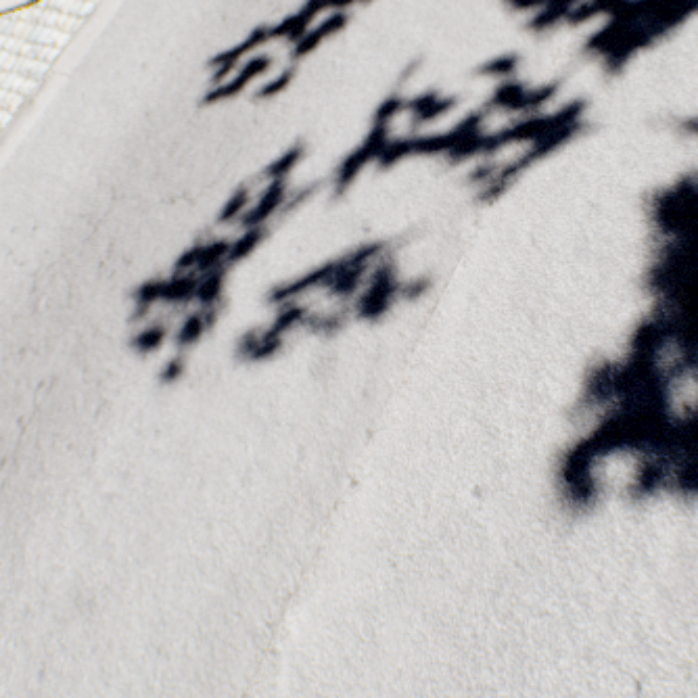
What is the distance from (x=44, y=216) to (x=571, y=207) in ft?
13.4

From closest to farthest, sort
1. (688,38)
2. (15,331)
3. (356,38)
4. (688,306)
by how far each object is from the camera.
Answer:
(688,306) < (688,38) < (356,38) < (15,331)

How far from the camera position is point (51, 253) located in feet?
17.2

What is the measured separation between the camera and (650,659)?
2.57m

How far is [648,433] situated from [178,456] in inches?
99.9

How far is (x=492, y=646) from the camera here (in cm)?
290

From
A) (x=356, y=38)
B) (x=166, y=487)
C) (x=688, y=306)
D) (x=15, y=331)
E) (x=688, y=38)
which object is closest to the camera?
(x=688, y=306)

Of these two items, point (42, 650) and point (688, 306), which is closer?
point (688, 306)

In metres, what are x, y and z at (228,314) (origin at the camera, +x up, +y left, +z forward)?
(0.24, 0.68, 4.19)

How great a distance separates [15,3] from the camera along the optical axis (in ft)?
22.3

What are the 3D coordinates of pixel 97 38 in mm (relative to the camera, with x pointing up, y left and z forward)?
(2755, 2176, 5974)

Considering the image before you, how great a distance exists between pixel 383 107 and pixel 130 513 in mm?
2716

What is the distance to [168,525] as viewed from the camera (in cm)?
396

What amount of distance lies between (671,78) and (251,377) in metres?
2.80

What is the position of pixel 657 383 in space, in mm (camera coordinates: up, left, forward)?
(-149, -1336, 2772)

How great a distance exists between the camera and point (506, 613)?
114 inches

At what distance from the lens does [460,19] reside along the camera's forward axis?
3.91 meters

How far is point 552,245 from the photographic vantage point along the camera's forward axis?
126 inches

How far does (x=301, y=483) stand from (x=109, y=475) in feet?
4.28

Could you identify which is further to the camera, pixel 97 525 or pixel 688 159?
pixel 97 525

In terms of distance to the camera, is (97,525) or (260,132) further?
(260,132)

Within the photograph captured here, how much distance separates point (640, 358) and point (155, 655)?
2741 mm

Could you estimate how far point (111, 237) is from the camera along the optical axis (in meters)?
4.97
